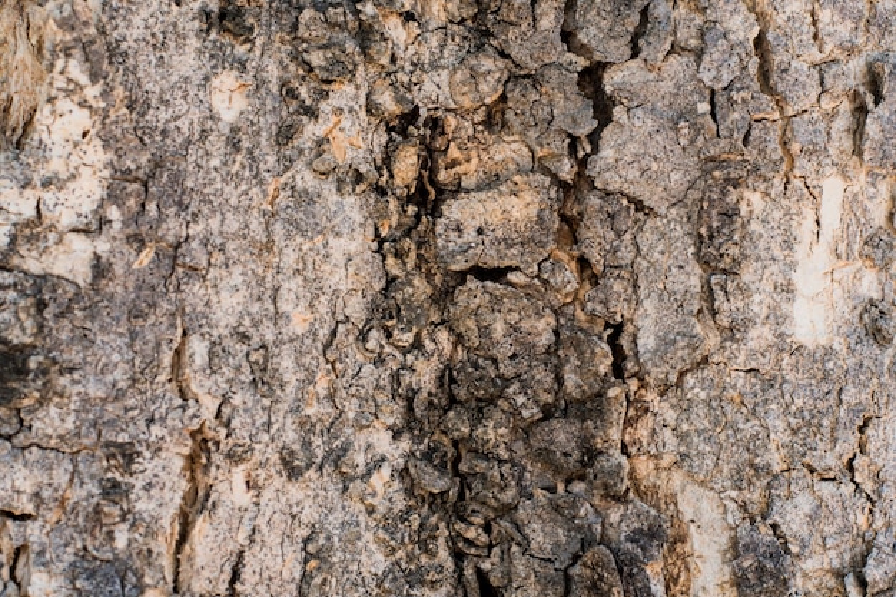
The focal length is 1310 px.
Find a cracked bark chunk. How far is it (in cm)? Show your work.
Pixel: (500, 226)
Edge pixels: (435, 245), (556, 208)
Span in the image = √((556 − 435)² + (245 − 208)²) = 127 px
Actual span ≈ 3.4 cm
Distance = focal length × actual span / span in the image = 1310 × 3.4 / 127 = 35.1 cm
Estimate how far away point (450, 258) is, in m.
0.355
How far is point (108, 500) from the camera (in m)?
0.335
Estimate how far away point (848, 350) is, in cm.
35.1
